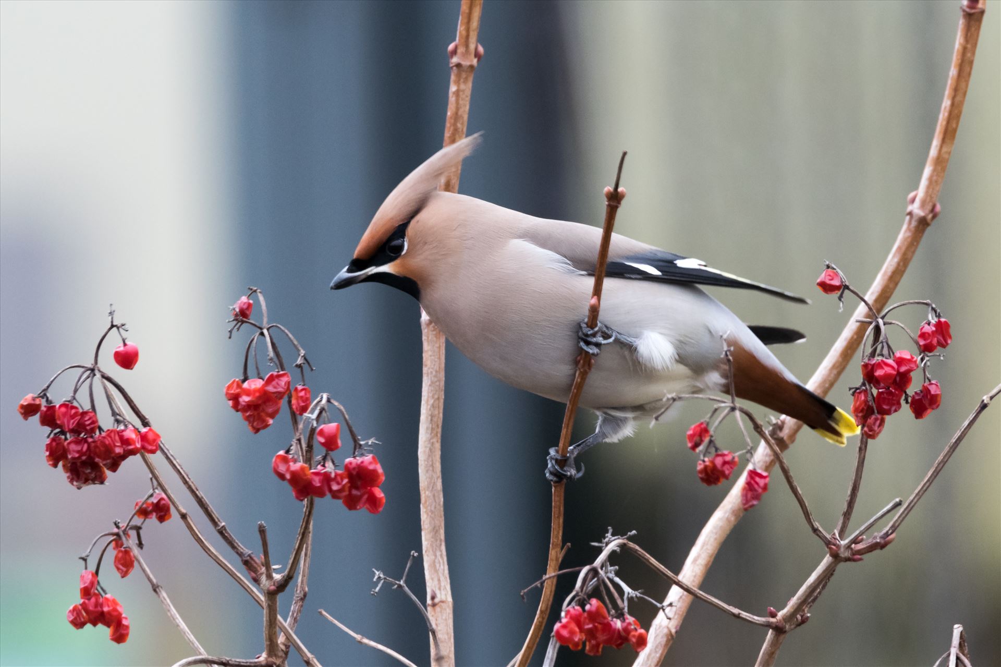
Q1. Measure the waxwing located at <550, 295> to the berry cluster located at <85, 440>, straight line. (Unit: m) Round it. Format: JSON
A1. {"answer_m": 0.19}

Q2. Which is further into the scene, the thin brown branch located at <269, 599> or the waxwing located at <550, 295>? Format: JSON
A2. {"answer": "waxwing"}

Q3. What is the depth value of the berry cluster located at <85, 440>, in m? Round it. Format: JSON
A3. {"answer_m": 0.46}

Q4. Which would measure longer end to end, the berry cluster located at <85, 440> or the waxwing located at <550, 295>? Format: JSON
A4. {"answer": "waxwing"}

